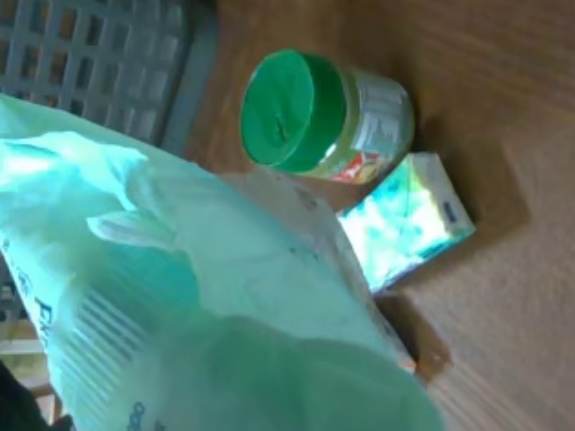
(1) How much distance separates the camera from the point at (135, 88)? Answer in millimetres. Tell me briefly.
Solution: Approximately 506mm.
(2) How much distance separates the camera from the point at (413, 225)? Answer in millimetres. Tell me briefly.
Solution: Approximately 321mm.
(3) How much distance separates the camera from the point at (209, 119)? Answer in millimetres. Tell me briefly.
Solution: Approximately 547mm.
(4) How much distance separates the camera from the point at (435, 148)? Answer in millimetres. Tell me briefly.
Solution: Approximately 350mm.
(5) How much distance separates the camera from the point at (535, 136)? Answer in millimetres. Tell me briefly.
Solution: Approximately 305mm.
